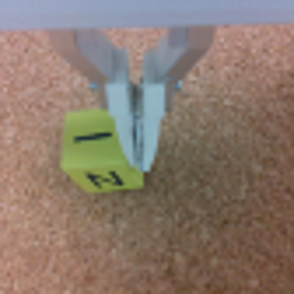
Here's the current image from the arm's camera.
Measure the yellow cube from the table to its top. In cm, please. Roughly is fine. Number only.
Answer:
5
